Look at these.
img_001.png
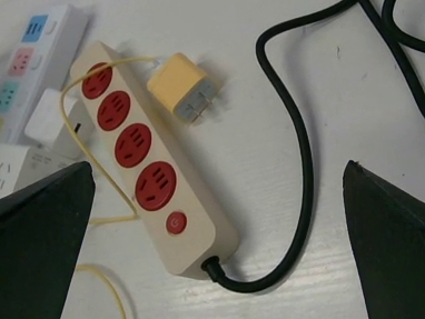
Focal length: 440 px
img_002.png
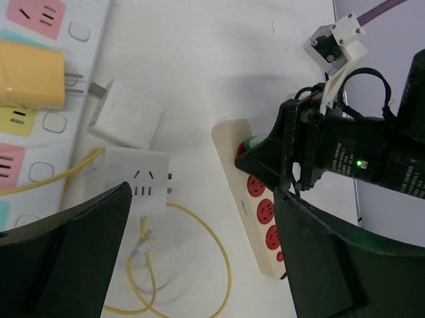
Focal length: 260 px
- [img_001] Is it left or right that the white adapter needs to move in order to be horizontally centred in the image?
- right
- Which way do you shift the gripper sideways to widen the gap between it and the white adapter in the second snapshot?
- right
